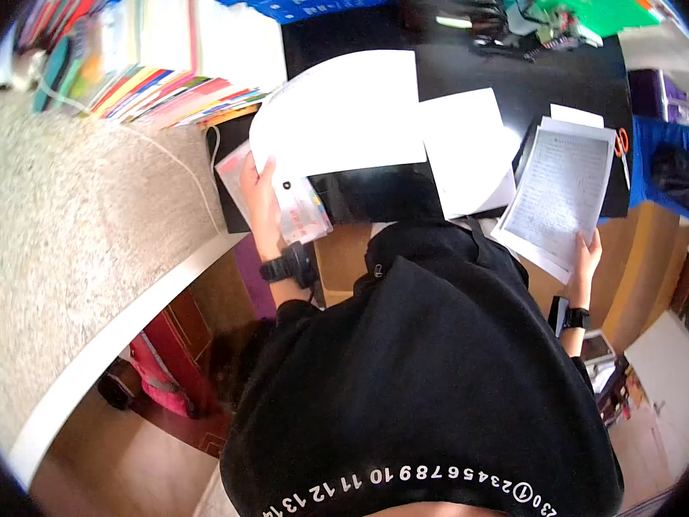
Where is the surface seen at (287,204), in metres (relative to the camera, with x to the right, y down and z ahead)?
(-0.152, -0.141, 0.680)

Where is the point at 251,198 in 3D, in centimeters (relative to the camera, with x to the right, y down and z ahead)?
(-14.8, -9.4, 39.2)

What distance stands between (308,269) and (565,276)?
0.495 meters

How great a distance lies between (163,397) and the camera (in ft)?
7.195

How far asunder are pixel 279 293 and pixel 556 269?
0.532m

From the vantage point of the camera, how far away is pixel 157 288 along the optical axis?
514mm

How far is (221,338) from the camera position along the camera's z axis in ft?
5.818

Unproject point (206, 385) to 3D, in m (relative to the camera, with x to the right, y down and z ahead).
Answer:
(-1.247, 1.153, 1.953)

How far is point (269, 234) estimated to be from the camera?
0.401 metres

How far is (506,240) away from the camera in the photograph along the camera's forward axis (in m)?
0.493

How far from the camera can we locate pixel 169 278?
551mm

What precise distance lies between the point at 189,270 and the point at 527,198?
0.858m

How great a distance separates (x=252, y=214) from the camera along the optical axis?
1.304 feet

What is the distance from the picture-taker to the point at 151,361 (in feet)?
6.718

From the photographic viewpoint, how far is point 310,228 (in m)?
0.684
